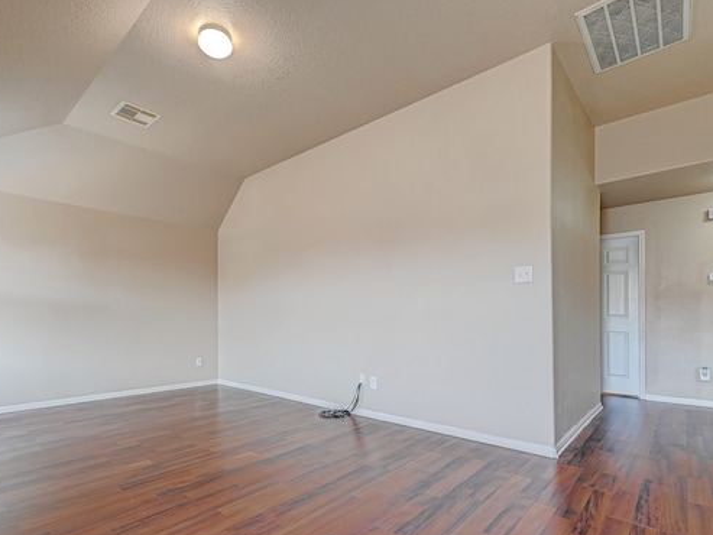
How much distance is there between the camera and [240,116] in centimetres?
370

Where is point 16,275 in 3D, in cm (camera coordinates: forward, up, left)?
(412, -9, 366)

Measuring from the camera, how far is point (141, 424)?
356cm

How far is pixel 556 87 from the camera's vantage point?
9.76 feet

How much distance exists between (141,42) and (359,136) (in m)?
2.06

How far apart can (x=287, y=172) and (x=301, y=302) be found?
1.62 m

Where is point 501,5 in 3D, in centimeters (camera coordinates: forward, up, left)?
(248, 160, -88)

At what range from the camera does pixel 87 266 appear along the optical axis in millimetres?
4618

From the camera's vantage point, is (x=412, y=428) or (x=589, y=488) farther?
(x=412, y=428)

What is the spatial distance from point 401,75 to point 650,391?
446 cm

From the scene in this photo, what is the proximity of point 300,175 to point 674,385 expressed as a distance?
16.0ft

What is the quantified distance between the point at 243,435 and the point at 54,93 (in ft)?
9.95

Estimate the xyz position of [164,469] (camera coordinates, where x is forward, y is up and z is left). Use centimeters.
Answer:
(252, -135, 128)

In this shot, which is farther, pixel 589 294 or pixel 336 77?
pixel 589 294

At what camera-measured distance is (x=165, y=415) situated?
3863 millimetres

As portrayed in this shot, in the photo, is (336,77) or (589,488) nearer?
(589,488)

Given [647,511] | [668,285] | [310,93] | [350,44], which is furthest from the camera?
[668,285]

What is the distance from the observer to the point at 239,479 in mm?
2375

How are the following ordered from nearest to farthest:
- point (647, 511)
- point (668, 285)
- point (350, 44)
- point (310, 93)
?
1. point (647, 511)
2. point (350, 44)
3. point (310, 93)
4. point (668, 285)

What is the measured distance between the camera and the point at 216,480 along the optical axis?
2.35m

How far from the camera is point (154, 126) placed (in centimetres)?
378

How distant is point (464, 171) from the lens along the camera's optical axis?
3.30m

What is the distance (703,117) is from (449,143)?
2220 millimetres
